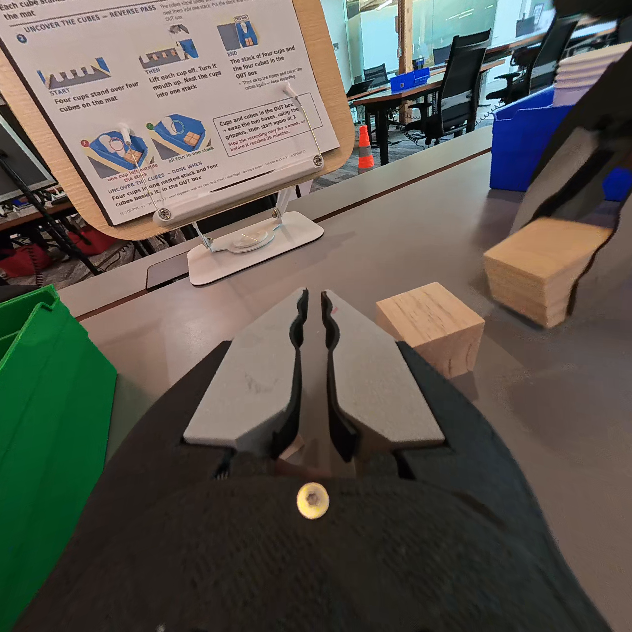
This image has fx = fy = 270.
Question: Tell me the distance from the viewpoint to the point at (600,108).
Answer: 16.5cm

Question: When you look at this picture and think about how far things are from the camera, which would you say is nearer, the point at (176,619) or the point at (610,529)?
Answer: the point at (176,619)

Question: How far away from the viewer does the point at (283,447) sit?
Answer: 7.7cm

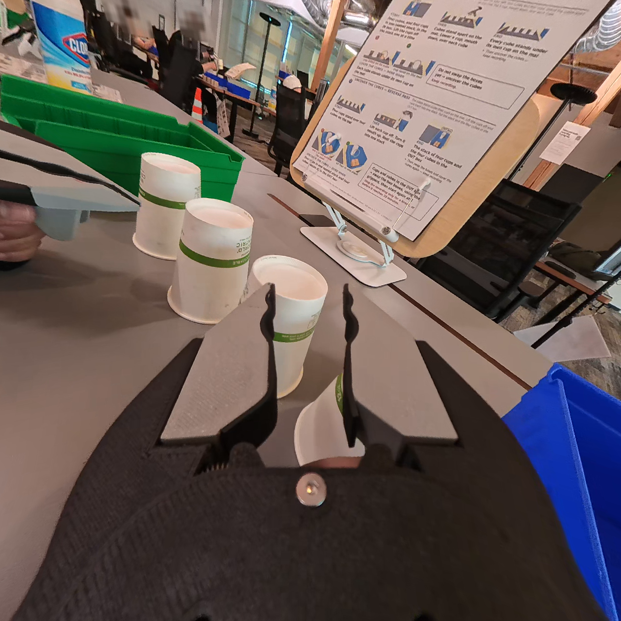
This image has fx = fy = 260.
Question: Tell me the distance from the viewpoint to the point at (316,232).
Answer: 59.6cm

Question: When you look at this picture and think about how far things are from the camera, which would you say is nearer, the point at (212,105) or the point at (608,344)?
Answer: the point at (608,344)

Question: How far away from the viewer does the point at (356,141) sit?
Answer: 44.0cm

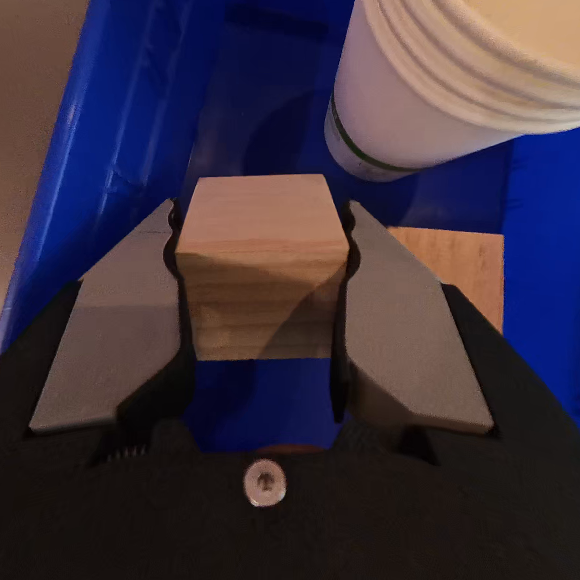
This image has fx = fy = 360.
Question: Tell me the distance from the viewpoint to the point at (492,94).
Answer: 8.4cm

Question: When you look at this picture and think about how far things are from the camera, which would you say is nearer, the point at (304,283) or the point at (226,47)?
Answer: the point at (304,283)

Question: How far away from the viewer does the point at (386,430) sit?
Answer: 7.3cm

